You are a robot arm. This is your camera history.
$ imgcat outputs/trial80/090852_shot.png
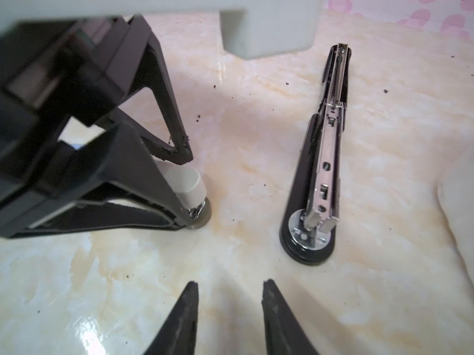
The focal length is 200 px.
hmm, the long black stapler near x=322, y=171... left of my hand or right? Right.
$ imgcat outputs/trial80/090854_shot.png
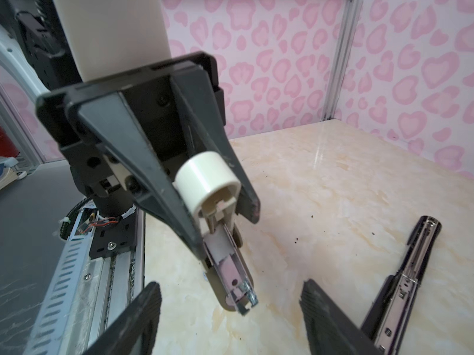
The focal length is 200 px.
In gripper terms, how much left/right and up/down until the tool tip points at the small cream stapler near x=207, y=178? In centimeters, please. Left: 0.7cm, then up: 5.6cm.
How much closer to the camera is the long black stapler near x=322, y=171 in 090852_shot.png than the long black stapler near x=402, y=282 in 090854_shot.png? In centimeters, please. 10.7cm.
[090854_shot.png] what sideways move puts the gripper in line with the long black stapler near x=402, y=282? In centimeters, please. Right: 22.0cm.
